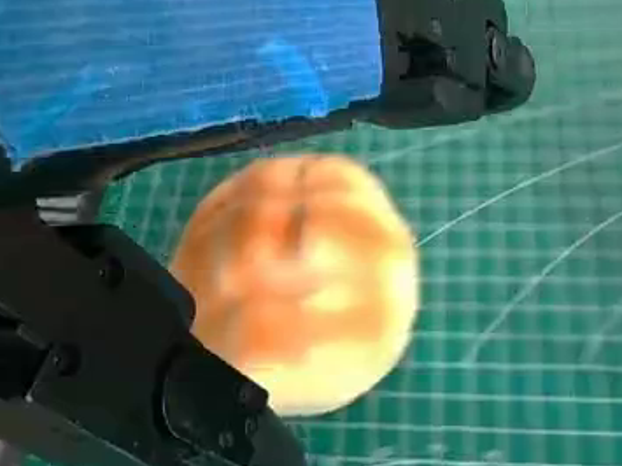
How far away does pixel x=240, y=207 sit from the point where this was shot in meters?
0.204 metres.
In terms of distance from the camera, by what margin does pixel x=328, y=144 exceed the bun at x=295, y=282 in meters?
0.067 metres.
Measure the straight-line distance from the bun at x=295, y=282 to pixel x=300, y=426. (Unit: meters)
0.050 metres.
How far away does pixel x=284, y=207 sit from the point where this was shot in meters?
0.201 metres.
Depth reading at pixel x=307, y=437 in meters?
0.208 metres.
